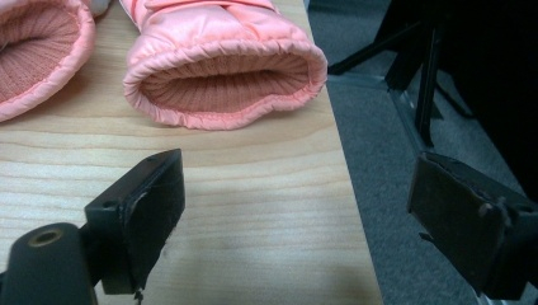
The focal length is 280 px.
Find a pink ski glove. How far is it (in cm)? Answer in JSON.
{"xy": [226, 65], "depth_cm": 12.9}
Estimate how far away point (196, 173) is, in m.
0.13
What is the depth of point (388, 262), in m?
0.76
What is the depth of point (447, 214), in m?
0.07
